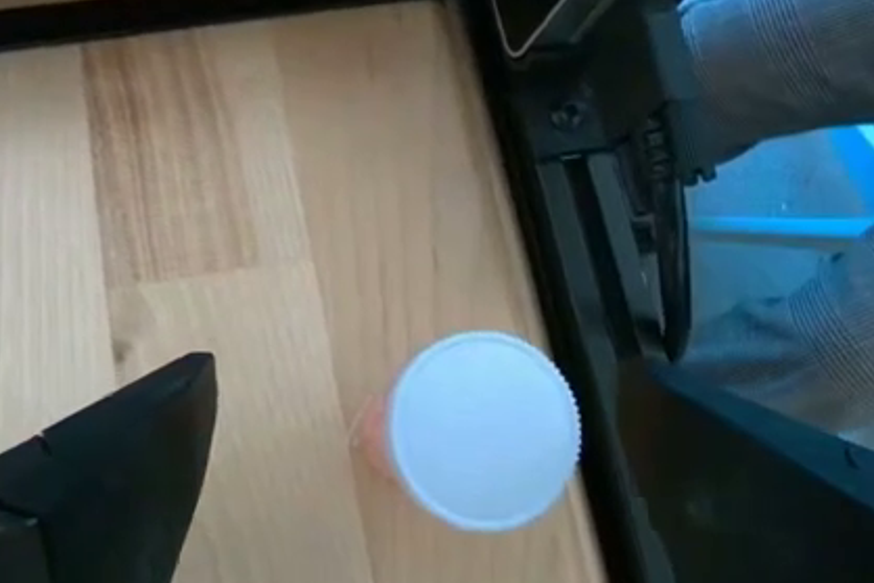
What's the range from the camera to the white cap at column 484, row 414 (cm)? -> 8.8 centimeters
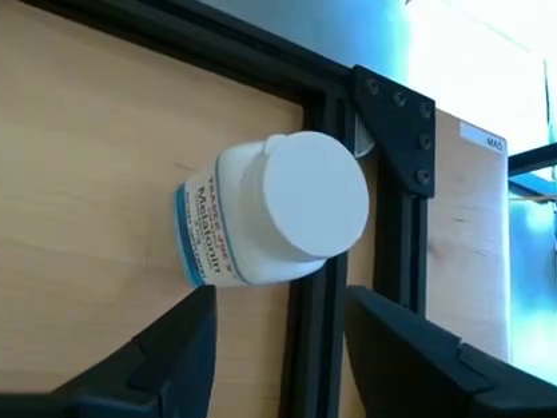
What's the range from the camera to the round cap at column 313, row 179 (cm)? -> 13.1 centimeters
